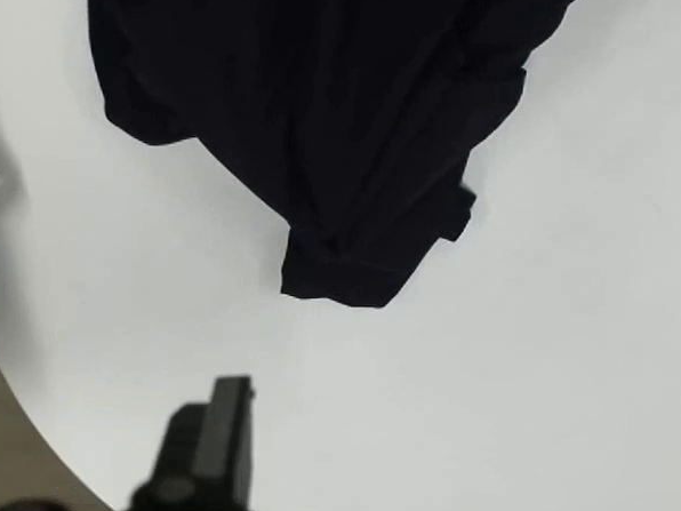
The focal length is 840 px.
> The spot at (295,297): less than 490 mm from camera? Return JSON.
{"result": false}
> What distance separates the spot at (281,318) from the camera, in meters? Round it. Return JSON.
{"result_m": 0.64}
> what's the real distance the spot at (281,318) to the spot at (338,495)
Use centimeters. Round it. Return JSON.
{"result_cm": 21}
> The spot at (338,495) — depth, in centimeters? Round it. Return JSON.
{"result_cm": 76}
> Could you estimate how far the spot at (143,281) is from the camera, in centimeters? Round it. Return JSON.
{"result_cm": 61}
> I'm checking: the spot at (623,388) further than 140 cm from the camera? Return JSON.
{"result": false}
